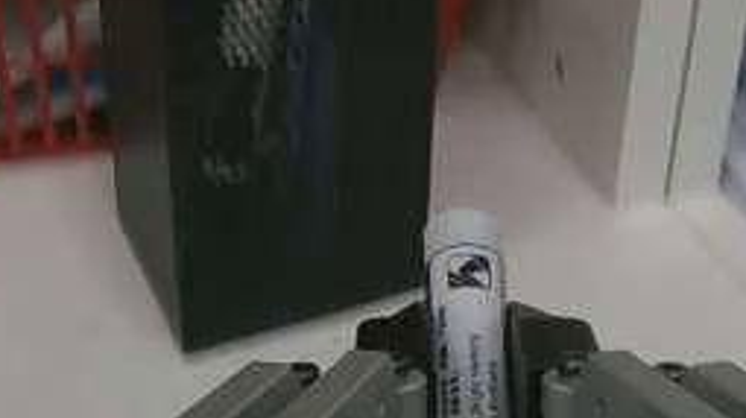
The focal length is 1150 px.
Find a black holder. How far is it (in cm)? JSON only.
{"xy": [267, 83], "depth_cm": 27.6}
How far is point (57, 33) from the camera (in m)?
0.357
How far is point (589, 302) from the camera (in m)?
0.327
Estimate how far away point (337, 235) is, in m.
0.305
